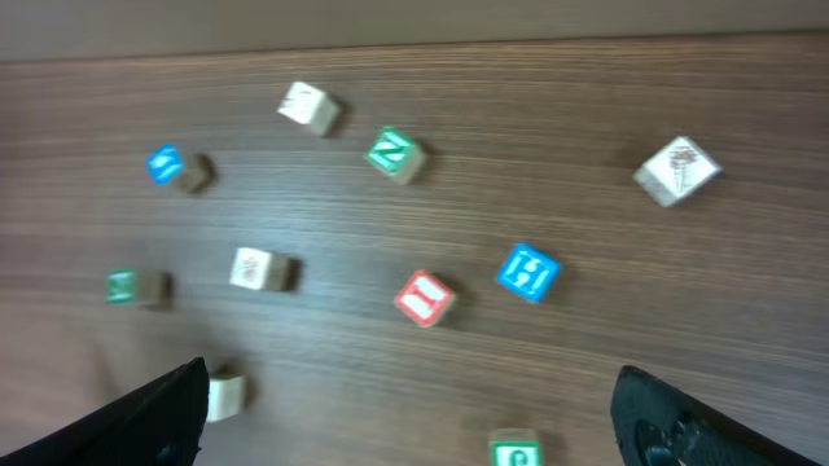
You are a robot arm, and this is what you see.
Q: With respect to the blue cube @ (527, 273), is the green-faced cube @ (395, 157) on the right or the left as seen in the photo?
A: left
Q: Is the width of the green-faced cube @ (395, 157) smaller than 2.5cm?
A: no
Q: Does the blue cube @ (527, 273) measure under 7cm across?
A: yes
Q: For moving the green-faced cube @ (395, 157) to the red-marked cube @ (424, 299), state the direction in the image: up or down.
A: down
